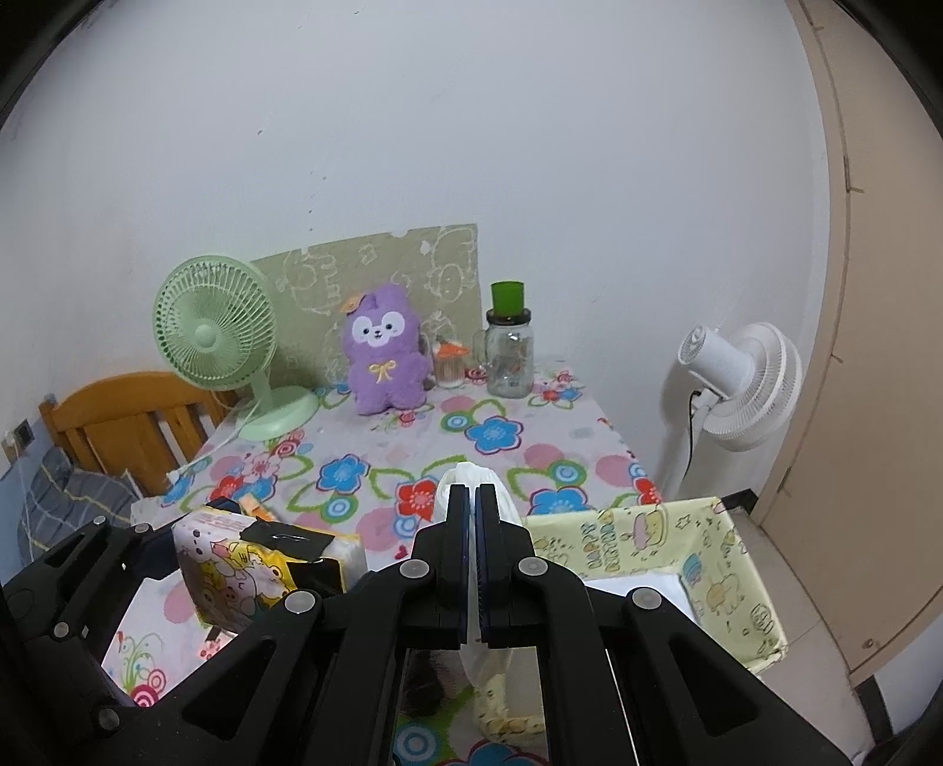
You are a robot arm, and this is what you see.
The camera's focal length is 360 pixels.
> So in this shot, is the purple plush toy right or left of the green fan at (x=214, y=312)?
Right
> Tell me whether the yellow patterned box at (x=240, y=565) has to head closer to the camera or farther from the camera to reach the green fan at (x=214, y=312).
Farther
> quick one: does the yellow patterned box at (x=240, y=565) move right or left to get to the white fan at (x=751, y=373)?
Right
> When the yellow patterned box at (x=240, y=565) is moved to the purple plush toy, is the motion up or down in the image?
Up
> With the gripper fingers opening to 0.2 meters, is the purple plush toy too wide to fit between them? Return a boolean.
False
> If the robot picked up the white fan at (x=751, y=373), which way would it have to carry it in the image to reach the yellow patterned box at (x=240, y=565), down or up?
Down
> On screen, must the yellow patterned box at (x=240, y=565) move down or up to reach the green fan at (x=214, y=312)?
Up
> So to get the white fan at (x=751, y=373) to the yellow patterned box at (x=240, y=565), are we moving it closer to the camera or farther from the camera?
Closer
